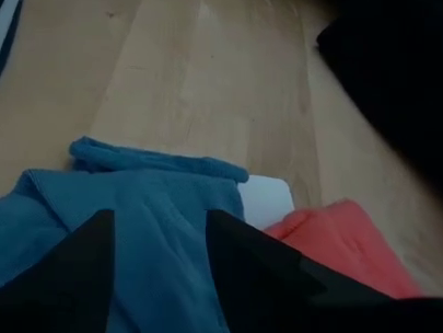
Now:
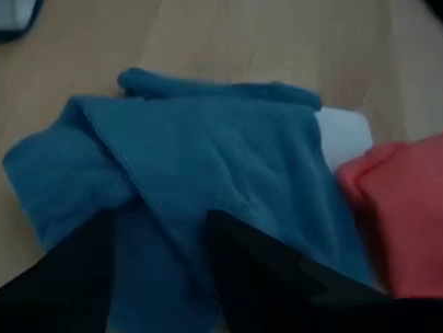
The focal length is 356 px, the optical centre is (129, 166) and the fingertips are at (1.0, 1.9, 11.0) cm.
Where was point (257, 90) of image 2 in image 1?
[189, 163]
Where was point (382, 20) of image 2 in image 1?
[302, 96]
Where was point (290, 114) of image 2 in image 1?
[215, 186]
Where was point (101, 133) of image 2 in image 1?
[49, 200]
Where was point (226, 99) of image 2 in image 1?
[160, 172]
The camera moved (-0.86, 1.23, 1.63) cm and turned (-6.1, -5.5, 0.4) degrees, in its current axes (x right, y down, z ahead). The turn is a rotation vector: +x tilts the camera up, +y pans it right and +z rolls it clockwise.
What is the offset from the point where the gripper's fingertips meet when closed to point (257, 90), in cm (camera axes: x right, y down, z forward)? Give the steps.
Match in image 1: (189, 163)
Lens distortion: small
Corrected for the turn = (189, 163) rotated by (6.1, 5.5, -0.4) degrees = (225, 124)
Disparity in y = 124 − 90 = 34 px
Pixels from centre = 124 − 166 = -42 px
Depth = (focal length × move down − pixels from centre × move ahead) / disparity = (356 × 1.23 − (-42) × 1.63) / 34 = (437.88 − (-68.46)) / 34 = 506.34 / 34 = 14.9 cm
Right of the camera = (x − centre x) × depth / focal length = (257 − 129) × 14.9 / 356 = 5.4 cm
Down from the camera = (y − centre y) × depth / focal length = (90 − 166) × 14.9 / 356 = -3.2 cm
From the fingertips = (right, down, depth) − fingertips = (5.4, -3.2, 14.9) − (1.0, 1.9, 11.0) = (4.4, -5.1, 3.9) cm
Is that point where the fingertips would close? no
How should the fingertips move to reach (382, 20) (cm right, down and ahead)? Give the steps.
Match in image 1: (302, 96)
Lens distortion: small, but the parallax is too slight for a reliable depth
Estimated depth ≈ 20.6 cm
Right of the camera ≈ 14.8 cm
Down from the camera ≈ -8.6 cm
From the fingertips = (right, down, depth) − fingertips = (14.8, -8.6, 20.6) − (1.0, 1.9, 11.0) = (13.8, -10.5, 9.6) cm
Is that point where the fingertips would close? no
